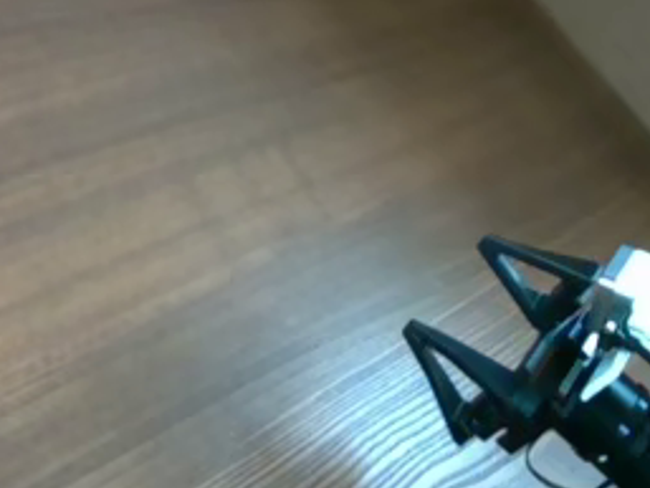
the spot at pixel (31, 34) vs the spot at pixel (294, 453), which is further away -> spot at pixel (31, 34)
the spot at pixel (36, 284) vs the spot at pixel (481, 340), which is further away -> spot at pixel (481, 340)
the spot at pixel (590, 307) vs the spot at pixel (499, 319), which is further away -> spot at pixel (499, 319)
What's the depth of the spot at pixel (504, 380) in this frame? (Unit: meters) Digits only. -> 0.442
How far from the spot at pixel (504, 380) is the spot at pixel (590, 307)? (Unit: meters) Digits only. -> 0.062
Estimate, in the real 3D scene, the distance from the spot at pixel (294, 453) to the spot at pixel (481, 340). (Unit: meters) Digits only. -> 0.213
